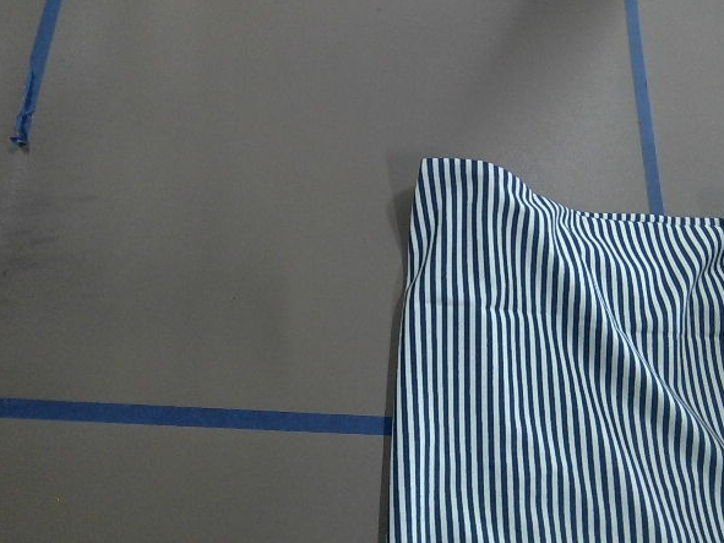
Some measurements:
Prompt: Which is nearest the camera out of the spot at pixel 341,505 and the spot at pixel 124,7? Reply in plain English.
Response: Closer: the spot at pixel 341,505

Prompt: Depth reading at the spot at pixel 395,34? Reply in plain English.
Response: About 38.8 cm.

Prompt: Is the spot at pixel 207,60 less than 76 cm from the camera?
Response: yes

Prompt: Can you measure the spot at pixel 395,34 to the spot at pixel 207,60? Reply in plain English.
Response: About 12.6 cm apart.

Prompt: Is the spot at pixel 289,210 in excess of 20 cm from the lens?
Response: yes

